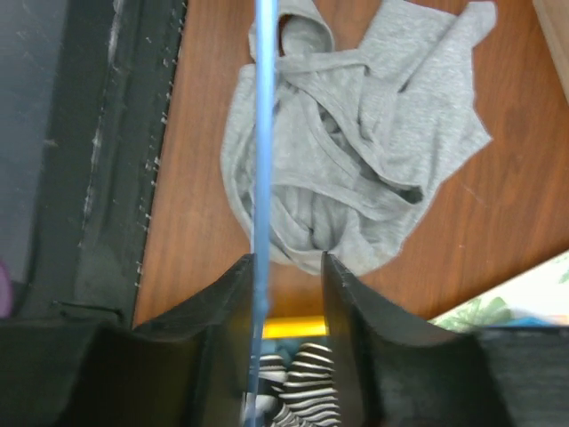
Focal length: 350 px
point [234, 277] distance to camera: 11.3 cm.
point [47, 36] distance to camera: 33.8 cm.
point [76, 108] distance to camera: 34.5 cm.
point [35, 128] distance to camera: 34.3 cm.
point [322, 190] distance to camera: 29.4 cm.
